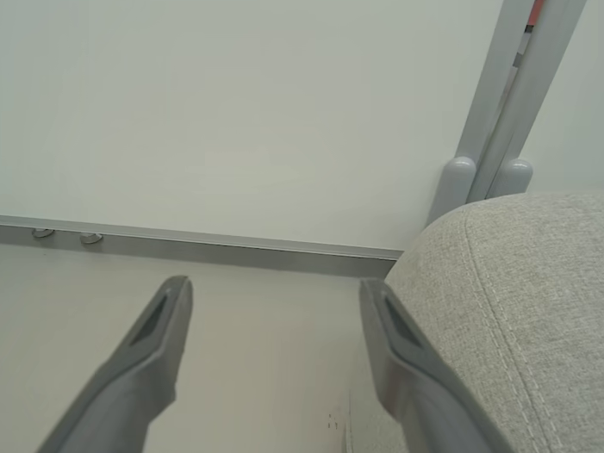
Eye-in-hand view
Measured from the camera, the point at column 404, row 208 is twenty-four inches away.
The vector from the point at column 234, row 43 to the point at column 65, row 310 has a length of eighteen inches.
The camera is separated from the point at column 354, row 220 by twenty-five inches.
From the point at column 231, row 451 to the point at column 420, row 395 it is eighteen inches.
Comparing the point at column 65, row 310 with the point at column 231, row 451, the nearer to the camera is the point at column 231, row 451.
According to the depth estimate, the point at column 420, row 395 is three inches from the camera.
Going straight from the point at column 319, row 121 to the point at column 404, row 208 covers seven inches.
